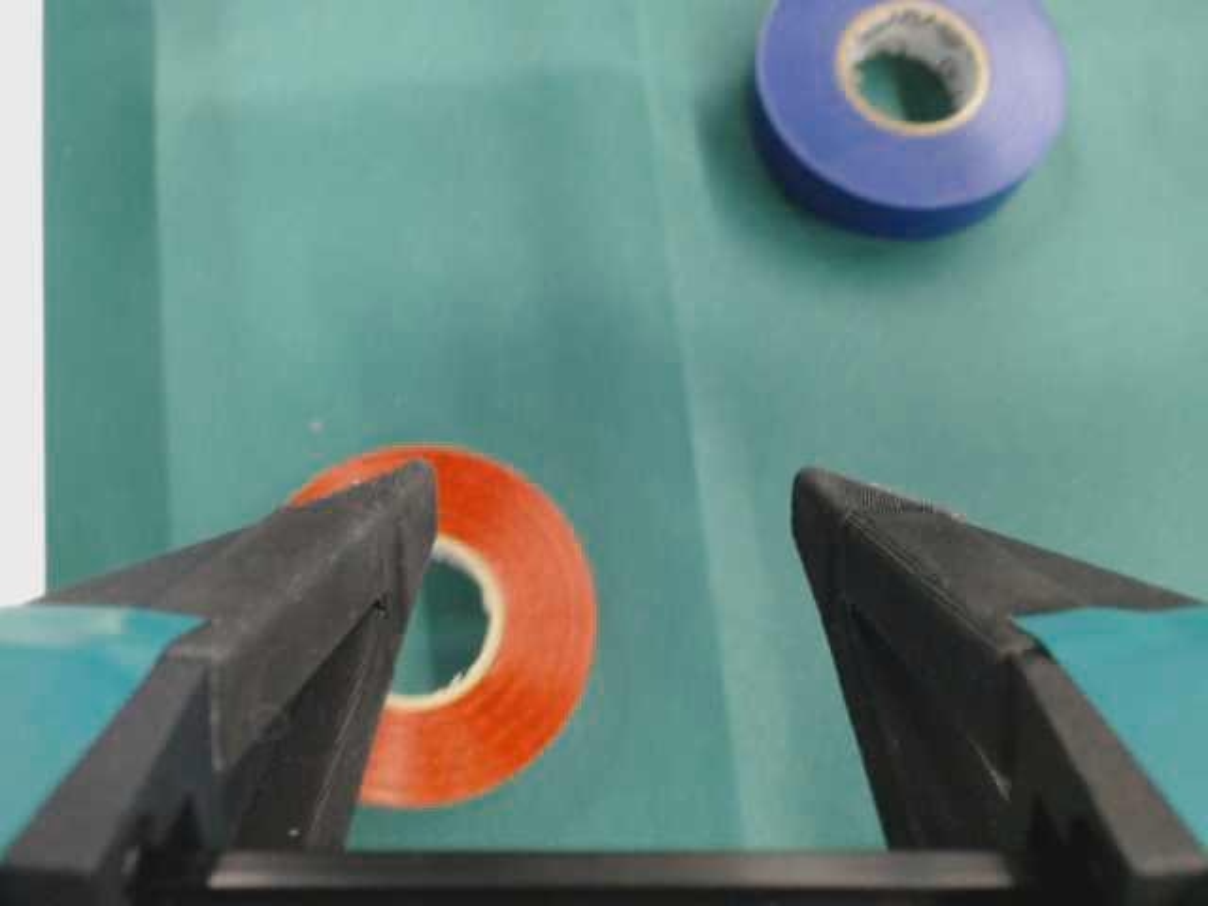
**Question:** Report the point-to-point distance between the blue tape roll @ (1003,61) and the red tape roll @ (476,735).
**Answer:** roughly 20.0cm

